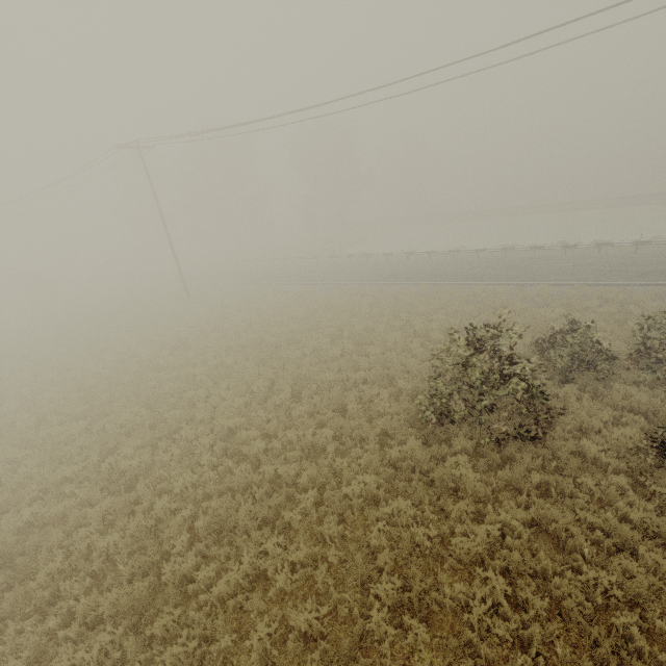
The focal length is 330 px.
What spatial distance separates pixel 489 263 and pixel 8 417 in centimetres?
2870

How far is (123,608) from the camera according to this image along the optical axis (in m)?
6.05

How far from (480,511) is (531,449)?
231 centimetres

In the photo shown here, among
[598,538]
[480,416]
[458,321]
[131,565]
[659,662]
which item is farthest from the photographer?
[458,321]

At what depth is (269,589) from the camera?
6.53m

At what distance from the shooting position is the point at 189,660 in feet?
16.7

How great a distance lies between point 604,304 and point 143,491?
1954 cm

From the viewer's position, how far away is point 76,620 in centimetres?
619

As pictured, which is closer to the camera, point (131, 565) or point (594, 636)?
point (594, 636)

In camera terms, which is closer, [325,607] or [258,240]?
[325,607]

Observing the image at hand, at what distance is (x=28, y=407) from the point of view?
14328 millimetres

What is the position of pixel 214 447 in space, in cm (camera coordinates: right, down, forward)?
(-358, 349, 1010)

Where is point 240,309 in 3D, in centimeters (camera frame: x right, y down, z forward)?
(-675, -171, 2439)

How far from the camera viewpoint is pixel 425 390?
11.9m

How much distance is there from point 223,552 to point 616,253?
95.6ft

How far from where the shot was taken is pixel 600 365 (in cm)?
1025

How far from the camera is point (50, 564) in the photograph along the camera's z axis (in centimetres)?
693

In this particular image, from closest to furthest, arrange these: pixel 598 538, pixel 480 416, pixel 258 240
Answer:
pixel 598 538 → pixel 480 416 → pixel 258 240

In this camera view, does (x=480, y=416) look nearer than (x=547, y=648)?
No
